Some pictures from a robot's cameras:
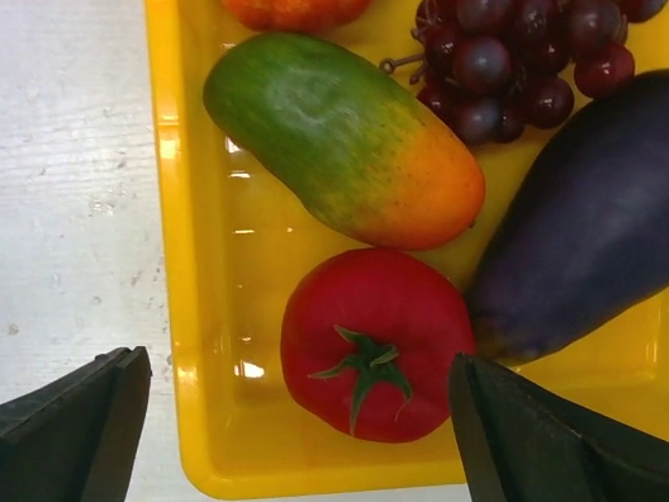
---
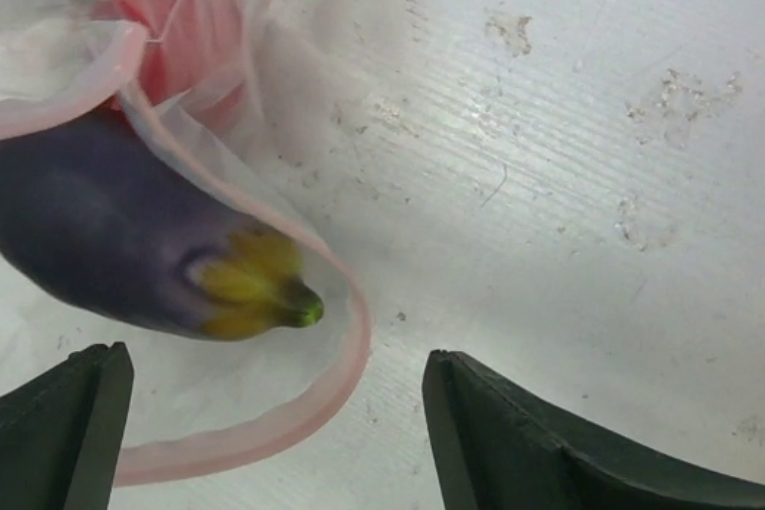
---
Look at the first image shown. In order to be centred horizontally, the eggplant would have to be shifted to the left.
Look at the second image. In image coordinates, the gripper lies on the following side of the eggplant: right.
